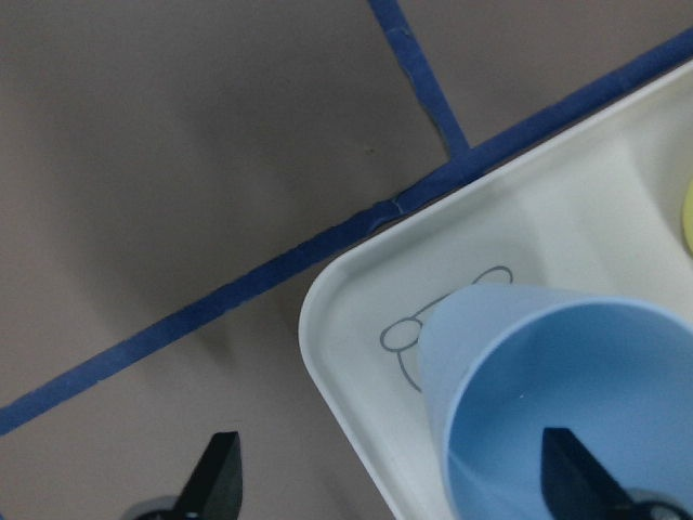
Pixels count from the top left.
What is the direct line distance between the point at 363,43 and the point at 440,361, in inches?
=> 4.8 inches
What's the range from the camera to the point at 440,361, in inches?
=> 7.2 inches
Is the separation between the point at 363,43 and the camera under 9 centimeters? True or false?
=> false
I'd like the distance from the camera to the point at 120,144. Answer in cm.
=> 18.9 centimeters
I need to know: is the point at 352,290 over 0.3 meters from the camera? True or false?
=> false
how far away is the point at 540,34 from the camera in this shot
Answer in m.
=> 0.194 meters
